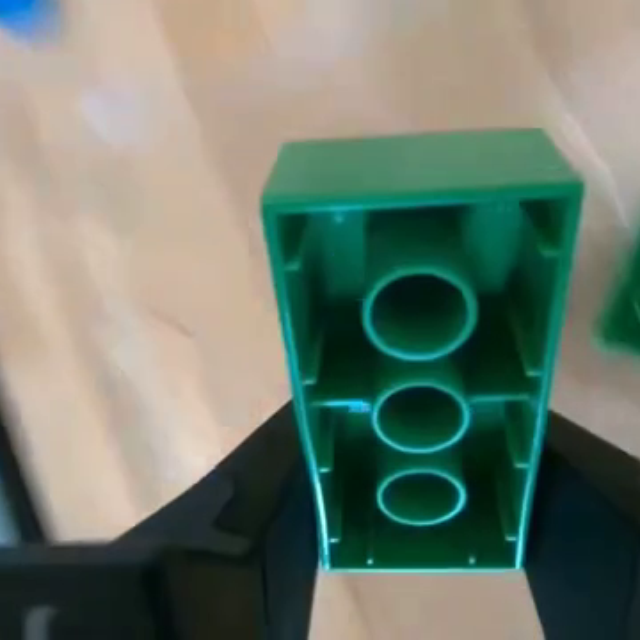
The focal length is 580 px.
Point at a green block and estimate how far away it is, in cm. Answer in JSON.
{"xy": [420, 223], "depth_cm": 6.9}
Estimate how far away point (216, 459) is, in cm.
27.0
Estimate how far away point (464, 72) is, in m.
0.211
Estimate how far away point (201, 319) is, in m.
0.267
